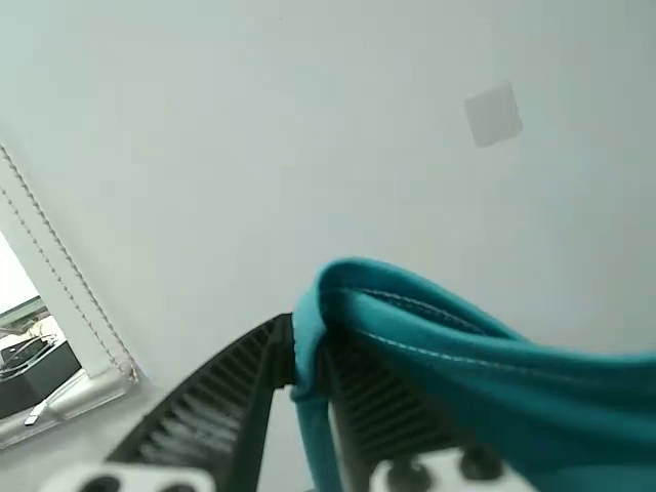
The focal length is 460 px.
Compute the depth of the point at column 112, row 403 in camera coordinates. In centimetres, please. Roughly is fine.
62
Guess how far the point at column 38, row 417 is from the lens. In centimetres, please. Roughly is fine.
59
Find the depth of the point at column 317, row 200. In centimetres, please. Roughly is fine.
60
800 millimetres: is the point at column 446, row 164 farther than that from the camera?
no
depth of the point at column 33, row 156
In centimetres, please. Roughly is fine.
56
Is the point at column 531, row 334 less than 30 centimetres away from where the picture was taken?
no
